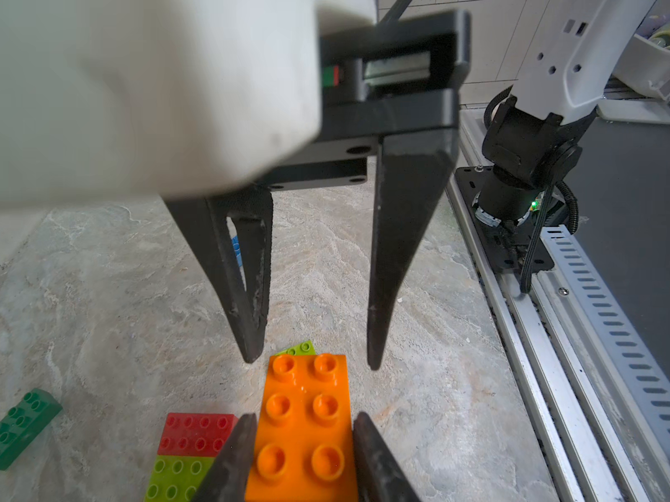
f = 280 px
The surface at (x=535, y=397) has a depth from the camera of 0.29 m.
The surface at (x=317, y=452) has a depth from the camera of 0.08 m.
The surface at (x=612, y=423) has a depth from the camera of 0.28 m.
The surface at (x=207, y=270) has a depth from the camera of 0.11 m.
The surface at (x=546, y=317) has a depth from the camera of 0.35 m.
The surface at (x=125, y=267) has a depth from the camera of 0.39 m.
